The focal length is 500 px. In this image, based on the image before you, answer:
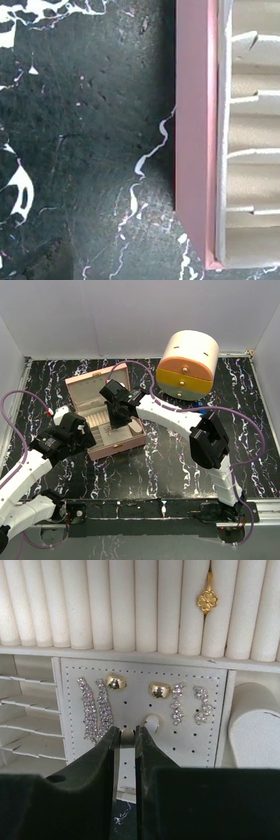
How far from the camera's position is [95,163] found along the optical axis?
0.827ft

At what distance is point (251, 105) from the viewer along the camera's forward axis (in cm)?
18.3

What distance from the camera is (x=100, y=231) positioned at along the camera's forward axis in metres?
0.257

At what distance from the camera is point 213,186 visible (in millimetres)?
172

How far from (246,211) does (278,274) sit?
0.107 metres

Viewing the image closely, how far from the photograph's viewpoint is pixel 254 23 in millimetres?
196

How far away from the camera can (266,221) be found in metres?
0.195

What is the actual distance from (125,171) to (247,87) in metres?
0.079

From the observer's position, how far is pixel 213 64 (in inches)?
6.68

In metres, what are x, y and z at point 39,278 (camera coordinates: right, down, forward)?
(-0.024, 0.033, 0.120)

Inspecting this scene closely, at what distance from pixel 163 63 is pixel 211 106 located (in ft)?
0.269

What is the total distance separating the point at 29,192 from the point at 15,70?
58mm

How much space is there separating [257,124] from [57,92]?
0.097 meters

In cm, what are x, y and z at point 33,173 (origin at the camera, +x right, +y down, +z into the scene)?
(-5.1, 1.7, 25.0)

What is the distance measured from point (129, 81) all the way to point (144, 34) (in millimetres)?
23

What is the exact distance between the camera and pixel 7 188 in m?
0.250

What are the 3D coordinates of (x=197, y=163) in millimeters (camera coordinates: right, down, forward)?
(23, 9, 189)

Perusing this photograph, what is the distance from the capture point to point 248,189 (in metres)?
0.208
